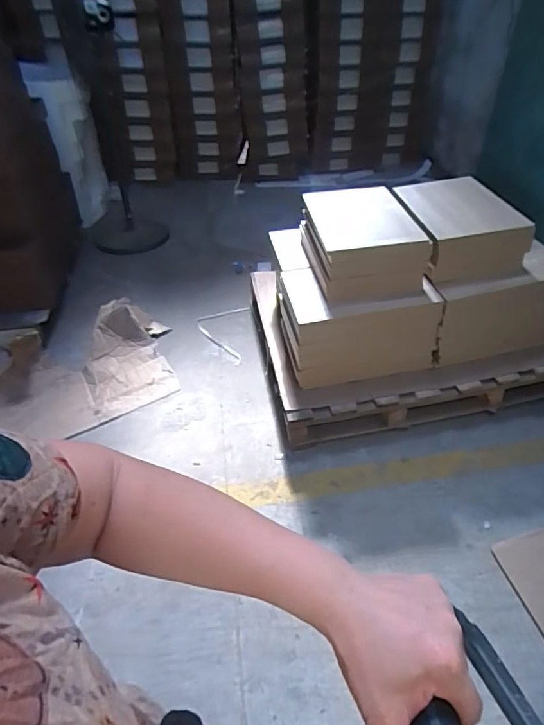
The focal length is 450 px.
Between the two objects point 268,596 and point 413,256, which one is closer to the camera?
point 268,596

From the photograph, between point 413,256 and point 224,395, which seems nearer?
point 413,256

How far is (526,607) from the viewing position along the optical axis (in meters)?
1.231

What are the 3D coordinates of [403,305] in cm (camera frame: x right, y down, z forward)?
(45.5, -19.6, 153.3)

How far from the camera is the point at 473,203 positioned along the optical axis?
165.3 cm

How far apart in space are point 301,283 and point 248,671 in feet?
4.036

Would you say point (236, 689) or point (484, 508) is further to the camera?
point (484, 508)

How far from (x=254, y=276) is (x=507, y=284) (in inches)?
49.89

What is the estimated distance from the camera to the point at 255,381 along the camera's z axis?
200.0 centimetres

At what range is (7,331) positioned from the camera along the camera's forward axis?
211.9cm

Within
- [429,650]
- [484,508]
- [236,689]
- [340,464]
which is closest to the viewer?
[429,650]

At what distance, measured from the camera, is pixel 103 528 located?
0.330 meters

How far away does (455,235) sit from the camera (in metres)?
1.539

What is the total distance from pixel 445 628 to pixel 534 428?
63.30 inches

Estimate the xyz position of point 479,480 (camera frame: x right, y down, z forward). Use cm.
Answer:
(71.4, 40.4, 151.8)

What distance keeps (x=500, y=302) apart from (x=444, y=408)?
0.436 meters

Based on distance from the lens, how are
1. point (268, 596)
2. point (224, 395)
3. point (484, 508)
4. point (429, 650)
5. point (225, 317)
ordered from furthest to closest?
point (225, 317)
point (224, 395)
point (484, 508)
point (268, 596)
point (429, 650)

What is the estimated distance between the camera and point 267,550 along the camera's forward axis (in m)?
0.324

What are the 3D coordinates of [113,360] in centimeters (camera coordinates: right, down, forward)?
(-70.2, -1.0, 207.1)

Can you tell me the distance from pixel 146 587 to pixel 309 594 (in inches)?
46.94

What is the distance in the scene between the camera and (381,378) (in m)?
1.722

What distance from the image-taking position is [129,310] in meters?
2.186

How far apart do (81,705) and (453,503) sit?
58.13 inches
